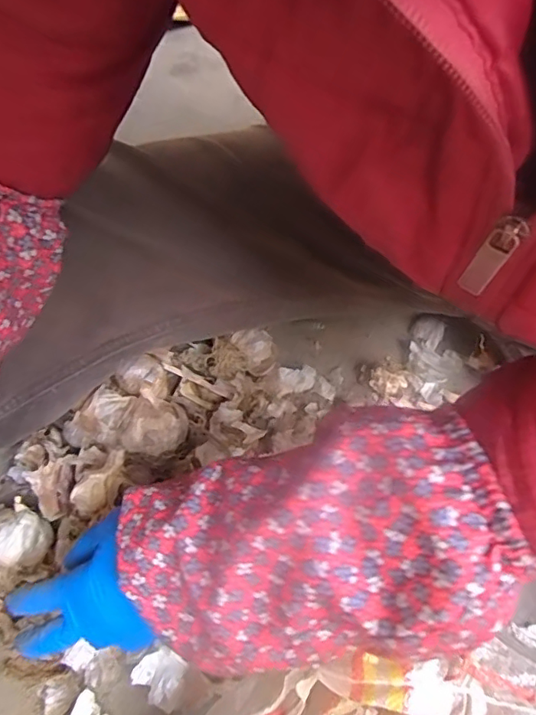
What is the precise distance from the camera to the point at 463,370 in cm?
49.7

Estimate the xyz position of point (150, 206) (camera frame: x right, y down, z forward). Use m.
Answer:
(-0.082, -0.105, 0.378)

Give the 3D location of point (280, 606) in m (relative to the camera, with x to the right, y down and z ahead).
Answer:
(0.006, 0.125, 0.273)

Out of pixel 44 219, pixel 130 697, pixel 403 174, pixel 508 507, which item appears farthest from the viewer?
pixel 130 697

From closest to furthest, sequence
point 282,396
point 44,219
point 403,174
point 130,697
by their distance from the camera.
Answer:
point 403,174, point 44,219, point 130,697, point 282,396

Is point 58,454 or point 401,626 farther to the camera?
point 58,454

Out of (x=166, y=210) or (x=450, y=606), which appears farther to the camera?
(x=166, y=210)

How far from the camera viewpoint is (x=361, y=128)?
6.95 inches

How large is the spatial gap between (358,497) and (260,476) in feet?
0.199

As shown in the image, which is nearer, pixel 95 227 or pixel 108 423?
pixel 95 227

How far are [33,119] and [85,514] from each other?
11.51 inches

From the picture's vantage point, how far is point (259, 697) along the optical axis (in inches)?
13.63

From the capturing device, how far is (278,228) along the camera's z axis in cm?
43.0

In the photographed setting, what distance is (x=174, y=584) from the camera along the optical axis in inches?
11.77

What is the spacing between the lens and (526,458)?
224mm

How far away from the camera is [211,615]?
0.278 meters

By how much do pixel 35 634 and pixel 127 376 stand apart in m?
0.196

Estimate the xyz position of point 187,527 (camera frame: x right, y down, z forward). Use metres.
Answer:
(-0.044, 0.093, 0.298)

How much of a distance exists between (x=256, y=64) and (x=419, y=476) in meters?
0.172

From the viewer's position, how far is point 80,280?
372 millimetres

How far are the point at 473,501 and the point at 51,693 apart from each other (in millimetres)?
358

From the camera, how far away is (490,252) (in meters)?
0.167
